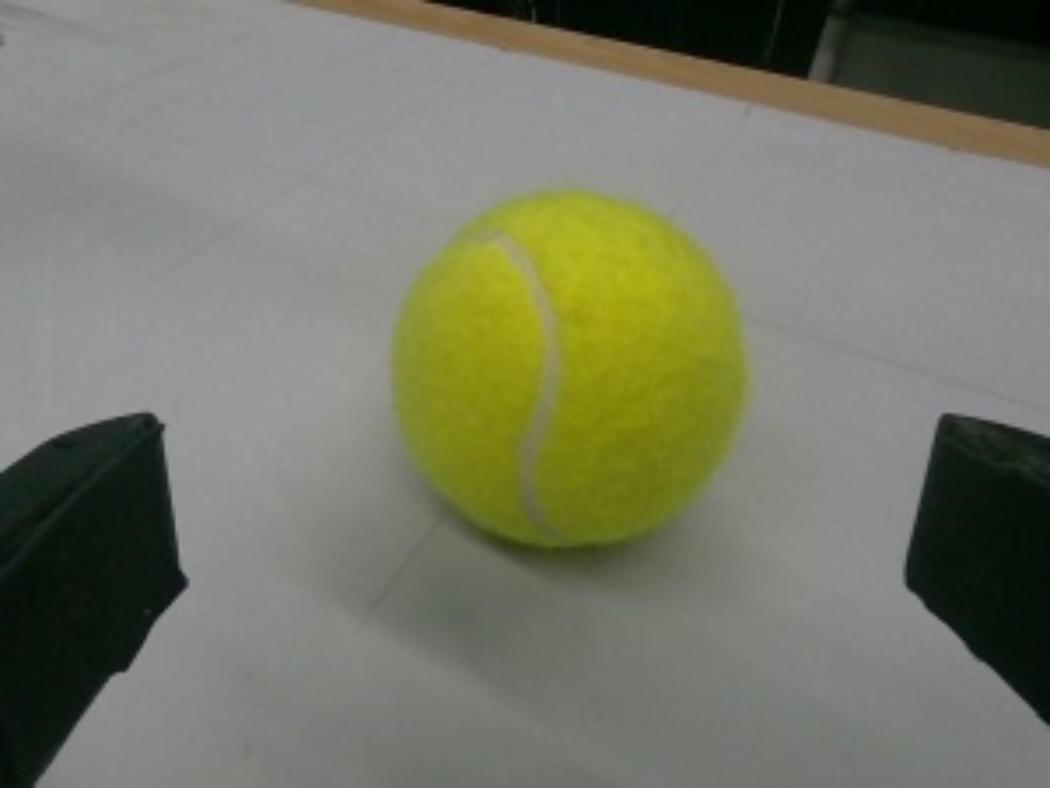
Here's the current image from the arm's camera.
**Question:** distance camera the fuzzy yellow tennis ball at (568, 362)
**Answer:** Approx. 11.6 centimetres.

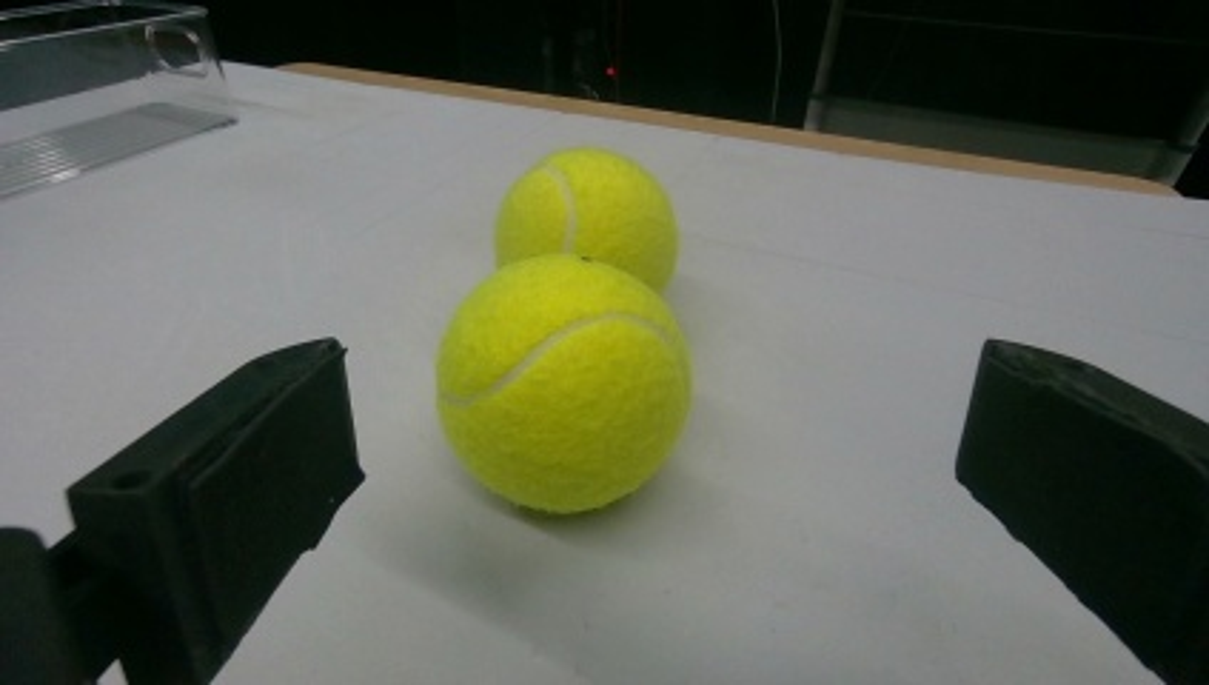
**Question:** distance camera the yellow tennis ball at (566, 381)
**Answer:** Approx. 13.3 centimetres.

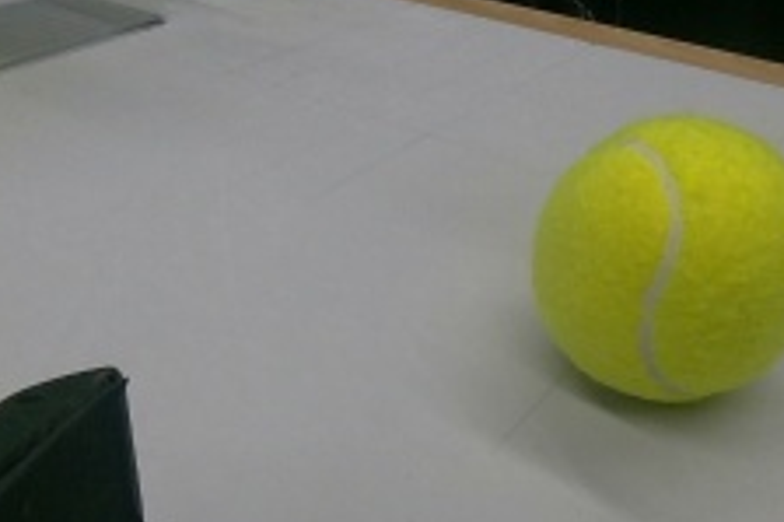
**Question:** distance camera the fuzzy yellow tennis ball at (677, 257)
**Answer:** Approx. 15.2 centimetres.

